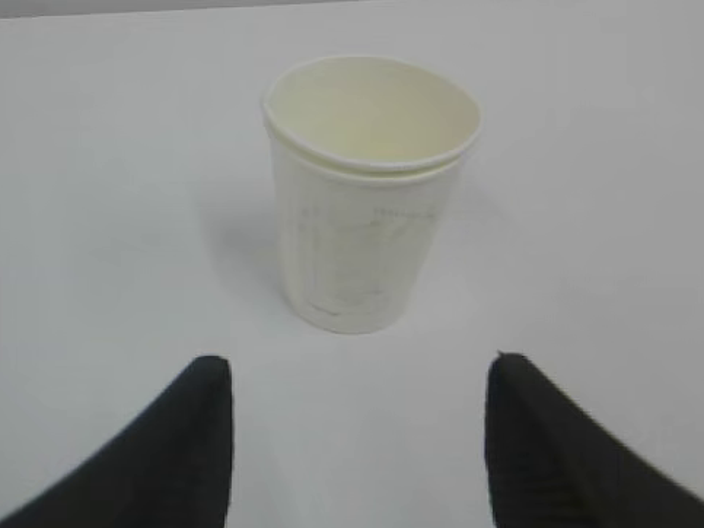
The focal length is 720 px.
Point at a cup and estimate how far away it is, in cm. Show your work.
Position in the image: (370, 133)
Opposite edges: (292, 305), (393, 60)
Span in pixels = sqrt((393 - 292)^2 + (305 - 60)^2) = 265 px
True span: about 10.0 cm
Distance = focal length * true span / span in pixels = 720 * 10.0 / 265 = 27.2 cm
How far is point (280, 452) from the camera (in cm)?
23.6
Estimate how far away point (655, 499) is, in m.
0.076
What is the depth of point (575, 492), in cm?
8.0
